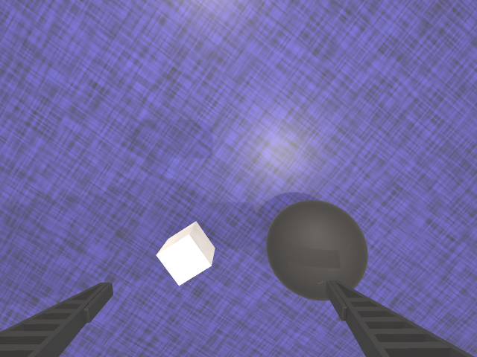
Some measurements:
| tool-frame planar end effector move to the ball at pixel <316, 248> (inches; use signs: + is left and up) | (-2.1, +0.1) |
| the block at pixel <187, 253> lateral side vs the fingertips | left |
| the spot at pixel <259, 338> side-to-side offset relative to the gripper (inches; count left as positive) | -1.1 |
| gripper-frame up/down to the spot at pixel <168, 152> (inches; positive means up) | +2.1 |
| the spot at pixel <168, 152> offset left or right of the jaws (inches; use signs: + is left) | +1.9 |
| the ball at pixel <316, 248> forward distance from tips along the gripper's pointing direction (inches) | 1.2 |
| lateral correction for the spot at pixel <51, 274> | left |
